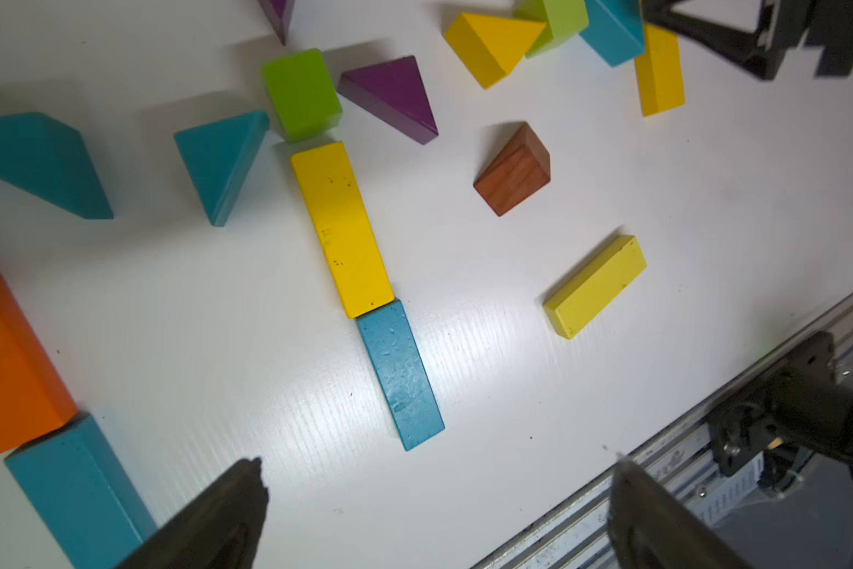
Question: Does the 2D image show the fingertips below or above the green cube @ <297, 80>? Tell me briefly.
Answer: In the 2D image, the fingertips are below the green cube @ <297, 80>.

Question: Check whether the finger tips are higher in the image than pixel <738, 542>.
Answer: Yes.

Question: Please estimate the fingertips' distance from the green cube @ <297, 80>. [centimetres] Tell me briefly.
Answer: About 17.1 centimetres straight-line.

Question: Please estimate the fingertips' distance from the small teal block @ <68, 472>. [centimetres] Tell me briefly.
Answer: About 19.5 centimetres straight-line.

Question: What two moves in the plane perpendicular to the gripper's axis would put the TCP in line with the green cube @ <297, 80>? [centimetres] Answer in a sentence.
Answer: You'd move 6.6 centimetres left and 8.5 centimetres up.

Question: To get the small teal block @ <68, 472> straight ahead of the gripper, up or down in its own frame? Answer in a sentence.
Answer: It's down in the gripper's frame.

